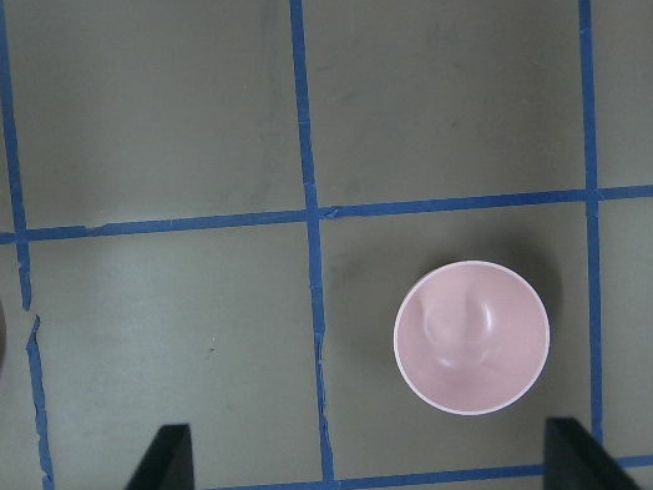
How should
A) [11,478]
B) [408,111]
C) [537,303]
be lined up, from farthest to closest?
[11,478], [408,111], [537,303]

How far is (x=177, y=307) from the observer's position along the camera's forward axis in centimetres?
48.6

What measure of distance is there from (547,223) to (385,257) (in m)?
0.14

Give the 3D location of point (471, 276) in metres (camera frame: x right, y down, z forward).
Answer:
(0.117, 0.025, 0.469)

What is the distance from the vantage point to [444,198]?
48.0cm

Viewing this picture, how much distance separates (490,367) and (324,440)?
15.4 cm

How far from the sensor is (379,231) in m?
0.48

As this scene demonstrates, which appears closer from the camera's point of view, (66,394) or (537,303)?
(537,303)

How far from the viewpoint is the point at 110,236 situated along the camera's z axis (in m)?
0.48

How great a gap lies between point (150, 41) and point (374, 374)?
0.33 meters

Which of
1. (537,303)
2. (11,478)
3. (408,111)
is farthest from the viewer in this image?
(11,478)

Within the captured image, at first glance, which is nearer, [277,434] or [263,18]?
[263,18]

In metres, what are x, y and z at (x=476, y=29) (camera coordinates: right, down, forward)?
(0.121, -0.174, 0.462)

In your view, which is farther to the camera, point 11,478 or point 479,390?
point 11,478

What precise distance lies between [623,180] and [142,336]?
16.60 inches

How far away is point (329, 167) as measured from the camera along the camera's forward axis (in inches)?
18.67

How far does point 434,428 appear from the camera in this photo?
50.4 centimetres

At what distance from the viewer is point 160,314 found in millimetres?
486

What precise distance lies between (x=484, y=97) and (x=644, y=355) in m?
0.26

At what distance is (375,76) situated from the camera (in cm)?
46.6

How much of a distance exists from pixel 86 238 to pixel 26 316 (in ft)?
0.27

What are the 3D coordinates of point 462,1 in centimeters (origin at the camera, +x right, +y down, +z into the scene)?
(11.0, -19.5, 45.9)

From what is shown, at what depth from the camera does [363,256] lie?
0.48 m
